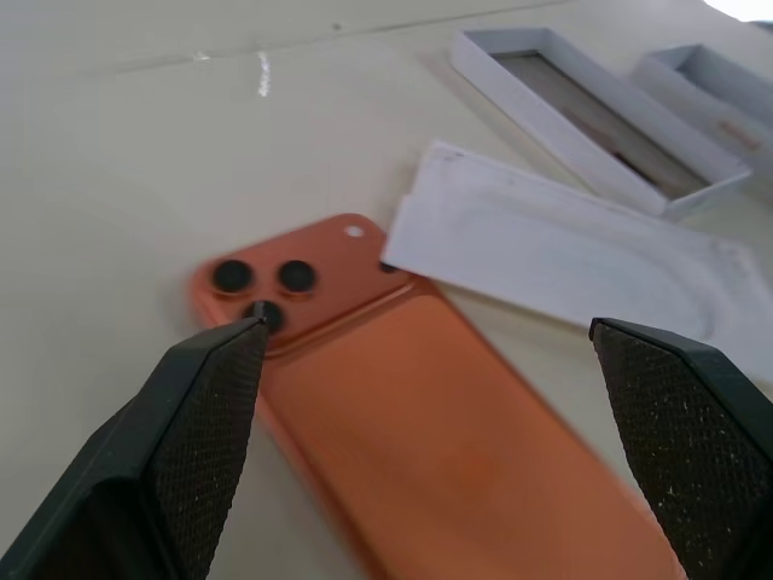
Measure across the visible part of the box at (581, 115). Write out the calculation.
Real size ~ 18.0 cm
Edges: (463, 32), (705, 202)
Apparent size = sqrt((705 - 463)**2 + (202 - 32)**2) = 296 px
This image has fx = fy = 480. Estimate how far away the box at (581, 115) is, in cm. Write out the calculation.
Distance from the camera = focal length * real size / apparent size = 480 * 18.0 / 296 = 29.2 cm
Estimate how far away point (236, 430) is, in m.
0.082
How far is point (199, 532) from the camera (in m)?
0.067
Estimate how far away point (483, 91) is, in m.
0.300
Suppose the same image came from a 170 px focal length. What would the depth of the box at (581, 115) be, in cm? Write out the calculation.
Distance from the camera = focal length * real size / apparent size = 170 * 18.0 / 296 = 10.3 cm
